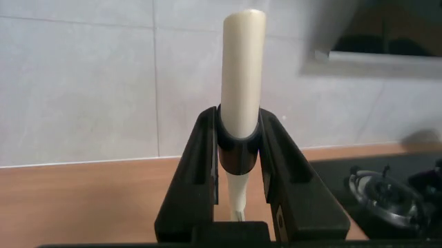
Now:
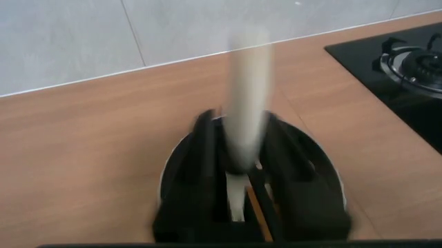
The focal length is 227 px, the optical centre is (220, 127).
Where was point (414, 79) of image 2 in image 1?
[375, 202]
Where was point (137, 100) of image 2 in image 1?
[150, 189]
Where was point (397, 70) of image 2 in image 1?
[361, 191]
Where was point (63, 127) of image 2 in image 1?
[82, 206]
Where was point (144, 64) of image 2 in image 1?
[158, 155]
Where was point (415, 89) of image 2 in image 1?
[376, 211]
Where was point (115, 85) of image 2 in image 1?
[132, 171]
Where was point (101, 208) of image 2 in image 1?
out of view
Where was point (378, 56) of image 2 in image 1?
[348, 176]
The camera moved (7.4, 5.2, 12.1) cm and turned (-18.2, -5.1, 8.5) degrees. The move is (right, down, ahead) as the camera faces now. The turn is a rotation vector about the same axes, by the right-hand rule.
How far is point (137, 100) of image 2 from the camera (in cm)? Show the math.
Match in image 1: (150, 189)
Lens distortion: small
Corrected for the turn = (150, 189) rotated by (18.2, 5.1, -8.5) degrees = (178, 123)
Shift in x = 178 - 137 = 41 px
Pixels from centre = 178 - 220 = -42 px
Depth = (focal length * move right - pixels from centre * move ahead) / shift = (227 * 7.4 - (-42) * 12.1) / 41 = (1679.8 - (-508.2)) / 41 = 2188 / 41 = 53.4 cm
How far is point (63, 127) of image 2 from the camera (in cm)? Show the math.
Match in image 1: (82, 206)
Lens distortion: small
Corrected for the turn = (82, 206) rotated by (18.2, 5.1, -8.5) degrees = (123, 145)
Shift in x = 123 - 63 = 60 px
Pixels from centre = 123 - 220 = -97 px
Depth = (focal length * move right - pixels from centre * move ahead) / shift = (227 * 7.4 - (-97) * 12.1) / 60 = (1679.8 - (-1173.7)) / 60 = 2853.5 / 60 = 47.6 cm
